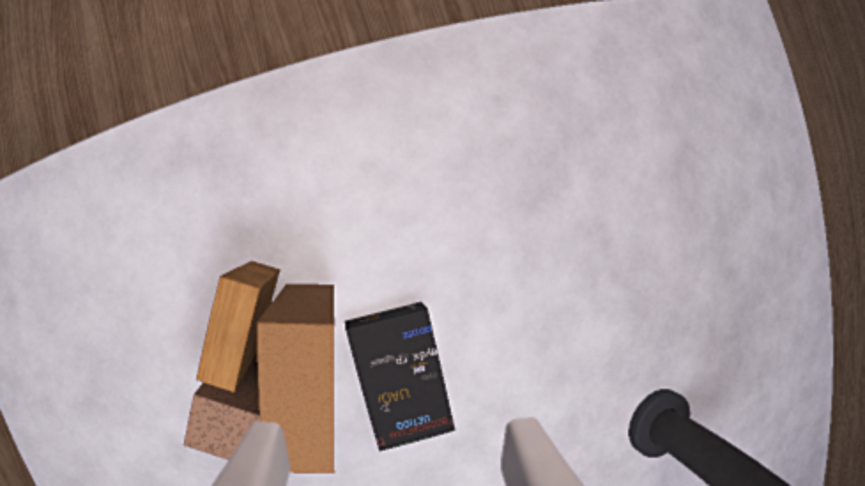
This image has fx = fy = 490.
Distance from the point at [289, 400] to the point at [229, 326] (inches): 3.1 in
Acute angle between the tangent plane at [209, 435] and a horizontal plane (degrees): 0°
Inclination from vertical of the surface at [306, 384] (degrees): 90°
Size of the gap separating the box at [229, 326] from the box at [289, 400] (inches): 0.4 in
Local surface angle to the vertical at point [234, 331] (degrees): 90°
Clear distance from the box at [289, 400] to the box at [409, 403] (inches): 0.4 in
